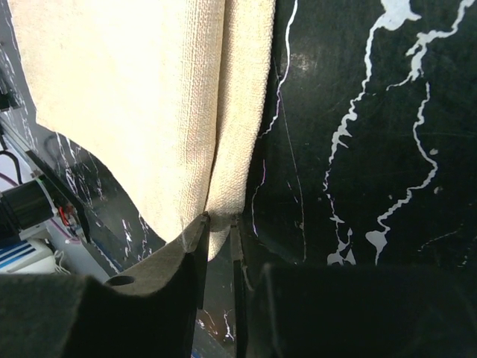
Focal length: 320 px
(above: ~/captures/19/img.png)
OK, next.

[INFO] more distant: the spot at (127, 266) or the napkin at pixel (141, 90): the spot at (127, 266)
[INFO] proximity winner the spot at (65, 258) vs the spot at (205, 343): the spot at (205, 343)
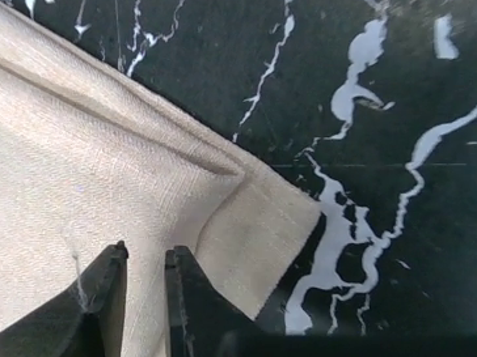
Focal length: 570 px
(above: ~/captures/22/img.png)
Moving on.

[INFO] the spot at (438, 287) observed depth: 16.8 centimeters
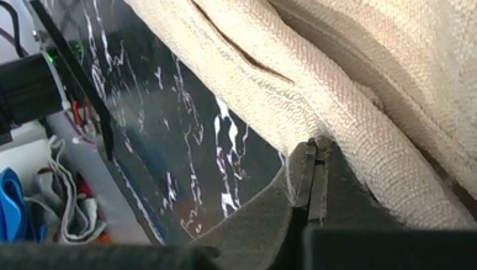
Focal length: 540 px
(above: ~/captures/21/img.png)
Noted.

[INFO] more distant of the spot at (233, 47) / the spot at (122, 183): the spot at (122, 183)
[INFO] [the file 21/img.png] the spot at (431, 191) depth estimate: 11.0 centimeters
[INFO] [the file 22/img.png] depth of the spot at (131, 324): 20.1 centimeters
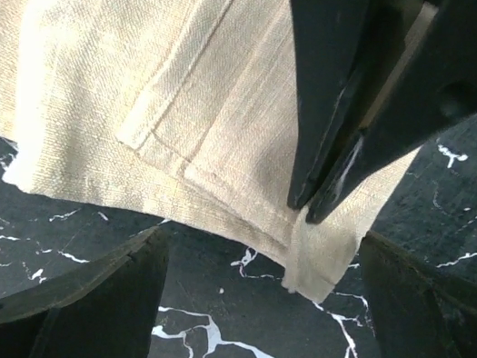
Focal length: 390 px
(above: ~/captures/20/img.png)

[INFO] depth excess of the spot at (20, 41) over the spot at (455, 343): 7.5 centimeters
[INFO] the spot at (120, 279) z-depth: 10.4 centimeters
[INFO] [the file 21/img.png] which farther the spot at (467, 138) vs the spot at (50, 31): the spot at (50, 31)
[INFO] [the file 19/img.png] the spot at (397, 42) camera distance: 8.1 centimeters
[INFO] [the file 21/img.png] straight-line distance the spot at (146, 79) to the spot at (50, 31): 27.9 centimeters
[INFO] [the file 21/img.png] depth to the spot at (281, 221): 8.9 centimeters
